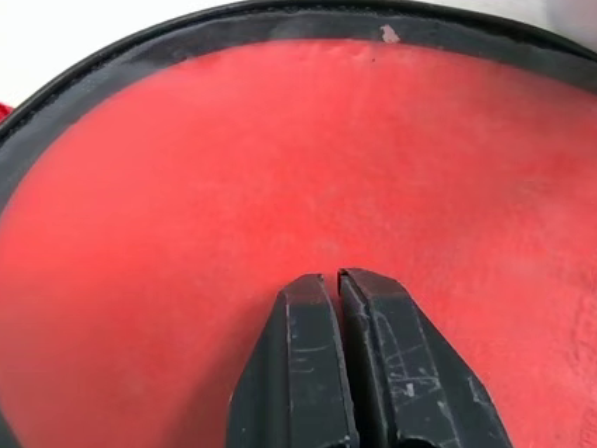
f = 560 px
Say the depth of the paddle near (x=305, y=226). (in centimetres) Roughly is fine. Write numbers in words.
Answer: twelve centimetres
Is the gap between the camera and the surface at (x=288, y=434) smaller than 2 centimetres?
Answer: no
How far off is the surface at (x=482, y=441) from whoever took this picture, in centimetres? Roughly is fine. Write numbers in words.
Answer: six centimetres
Straight-line distance, the surface at (x=247, y=334) to the surface at (x=482, y=441), in centimetres? Roughly is fine. Write numbers in words.
Answer: five centimetres
Looking at this photo, what's the depth of the surface at (x=247, y=334), in centimetres? Roughly is fine. Write numbers in words.
Answer: ten centimetres
